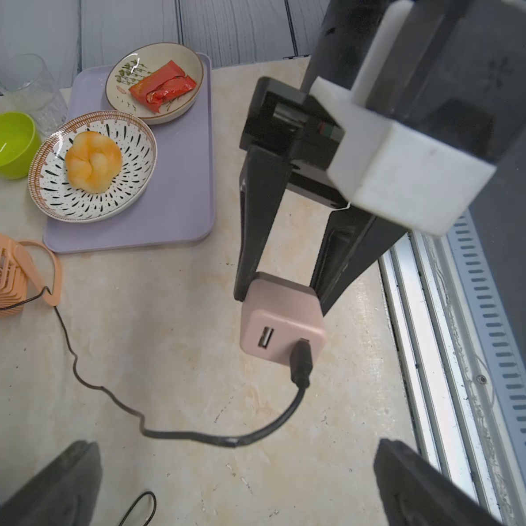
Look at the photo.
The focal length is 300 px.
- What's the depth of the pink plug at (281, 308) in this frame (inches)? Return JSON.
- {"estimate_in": 5.7}
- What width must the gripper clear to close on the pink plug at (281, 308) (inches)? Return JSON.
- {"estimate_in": 1.6}
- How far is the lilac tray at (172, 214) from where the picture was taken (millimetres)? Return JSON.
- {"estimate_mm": 447}
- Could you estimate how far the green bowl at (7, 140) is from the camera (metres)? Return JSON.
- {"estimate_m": 0.514}
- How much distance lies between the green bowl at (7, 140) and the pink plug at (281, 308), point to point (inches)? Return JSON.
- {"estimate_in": 23.6}
